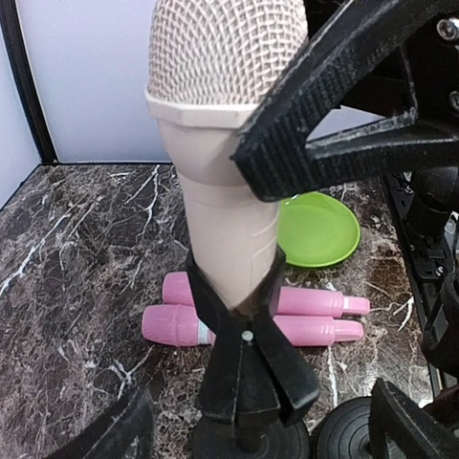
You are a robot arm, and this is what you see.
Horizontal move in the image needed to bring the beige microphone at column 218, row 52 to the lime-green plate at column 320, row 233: right.
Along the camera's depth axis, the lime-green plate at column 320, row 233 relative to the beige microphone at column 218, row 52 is farther.
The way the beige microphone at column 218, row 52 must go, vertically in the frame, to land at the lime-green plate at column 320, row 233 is down.
